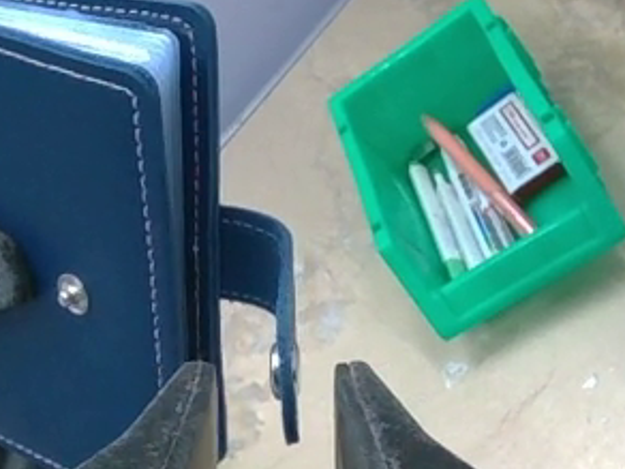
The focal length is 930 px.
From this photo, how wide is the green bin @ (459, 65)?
Around 122 millimetres across.
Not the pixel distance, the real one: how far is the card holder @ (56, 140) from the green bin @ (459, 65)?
471 millimetres
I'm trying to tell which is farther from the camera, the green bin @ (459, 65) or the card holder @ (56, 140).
The green bin is farther.
